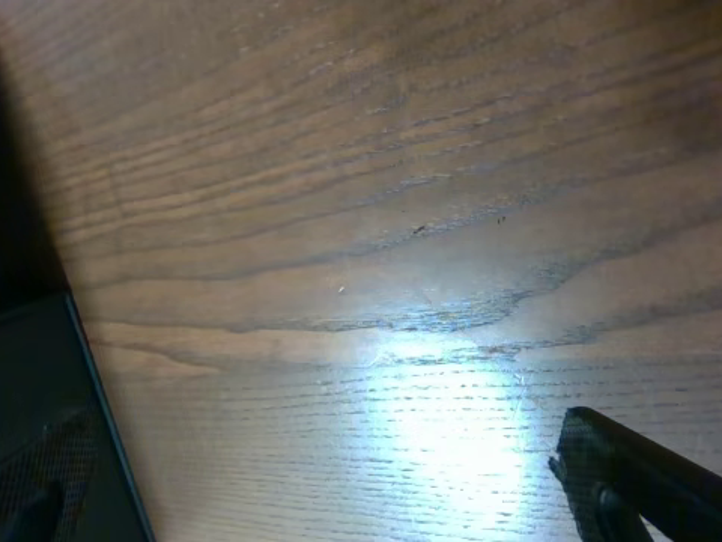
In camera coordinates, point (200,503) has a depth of 27 centimetres.
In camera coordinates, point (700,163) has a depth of 15 centimetres.
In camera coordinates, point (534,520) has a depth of 20 centimetres.
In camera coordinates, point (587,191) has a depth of 16 centimetres.
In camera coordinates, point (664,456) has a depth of 8 centimetres.
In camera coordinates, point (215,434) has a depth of 25 centimetres.
